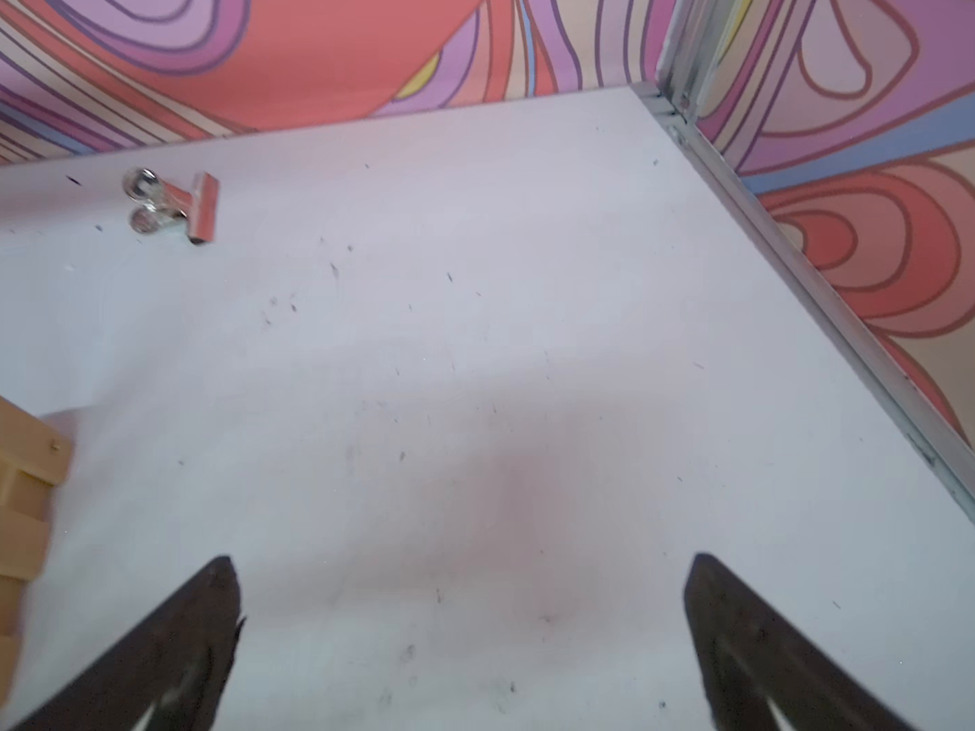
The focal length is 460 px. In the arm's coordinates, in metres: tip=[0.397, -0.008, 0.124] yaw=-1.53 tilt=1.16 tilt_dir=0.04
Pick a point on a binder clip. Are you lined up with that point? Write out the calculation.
Binder clip: pixel (178, 204)
Going straight down, the gripper lands at: (466, 652)
Offset right in the picture ≈ -0.203 m
Offset up in the picture ≈ 0.237 m
Picture right, in the arm's axes = (cos(yaw), sin(yaw)) = (cos(-1.53), sin(-1.53)) = (0.041, -0.999)
Picture up, in the arm's axes = (-sin(yaw), cos(yaw)) = (0.999, 0.041)
Move = offset right × picture right + offset up × picture up = -0.203 × (0.041, -0.999) + 0.237 × (0.999, 0.041) = (0.228, 0.213) m
Goal = tip + move = (0.397, -0.008) + (0.228, 0.213) = (0.625, 0.205) m
Distance to move = √(0.228² + 0.213²) = 0.312 m
Lined up (within 0.02 m)? 0.312 ≥ 0.02, so no
